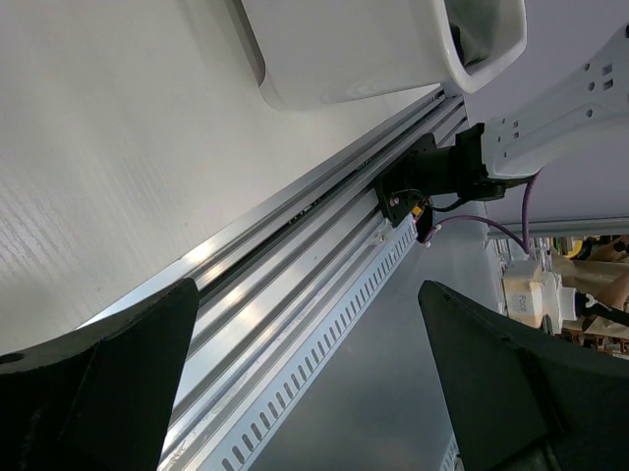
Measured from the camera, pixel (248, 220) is 12.4 inches away.
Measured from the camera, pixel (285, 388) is 13.2 inches away.
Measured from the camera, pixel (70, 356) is 2.9 inches away.
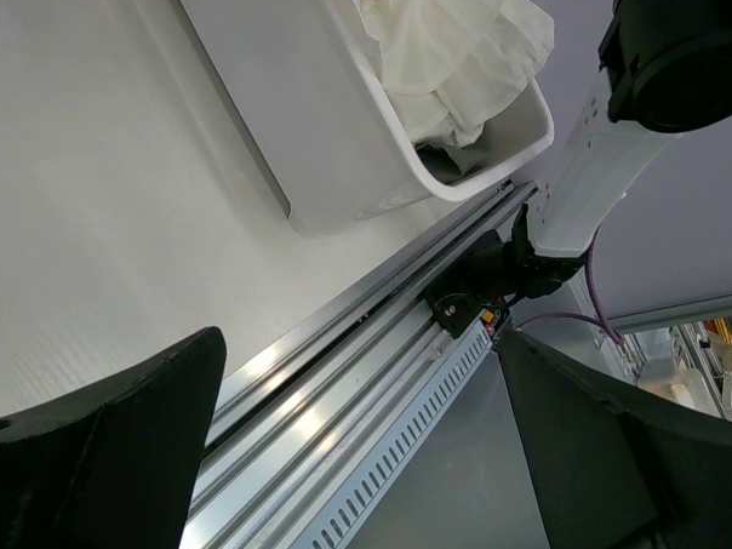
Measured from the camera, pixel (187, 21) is 16.6 inches away.
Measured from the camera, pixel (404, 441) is 18.0 inches away.
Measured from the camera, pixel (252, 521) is 13.4 inches away.
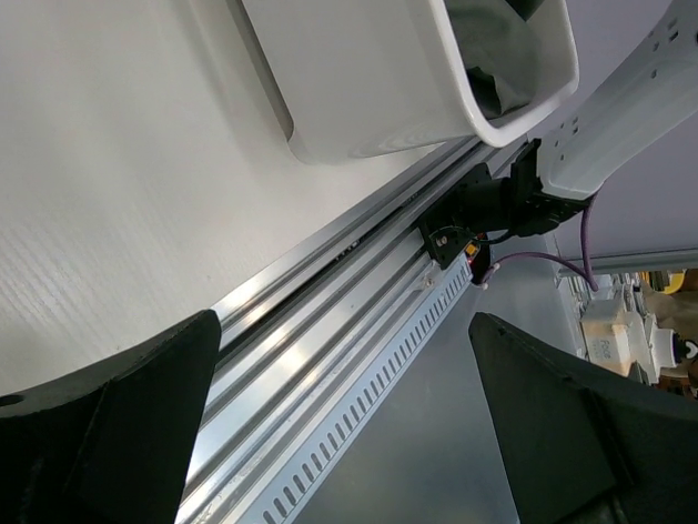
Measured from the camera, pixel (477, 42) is 12.6 inches away.
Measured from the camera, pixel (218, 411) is 11.4 inches away.
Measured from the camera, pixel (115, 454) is 3.2 inches away.
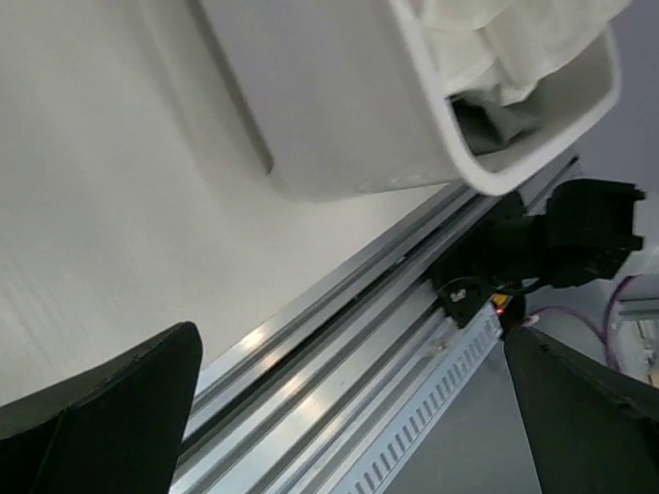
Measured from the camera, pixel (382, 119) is 10.4 inches away.
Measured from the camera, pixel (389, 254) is 18.1 inches away.
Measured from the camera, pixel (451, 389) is 19.0 inches away.
